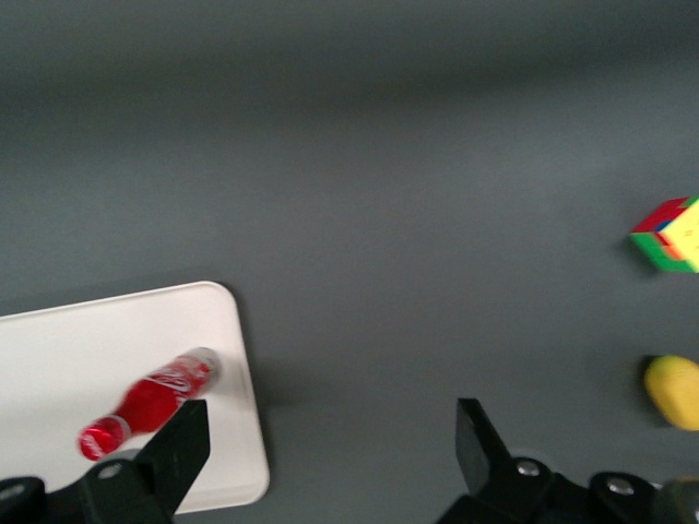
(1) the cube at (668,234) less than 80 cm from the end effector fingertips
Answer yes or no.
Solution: yes
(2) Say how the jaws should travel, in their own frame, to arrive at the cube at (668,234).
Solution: 31.8 cm to the right, 4.8 cm up and 26.6 cm forward
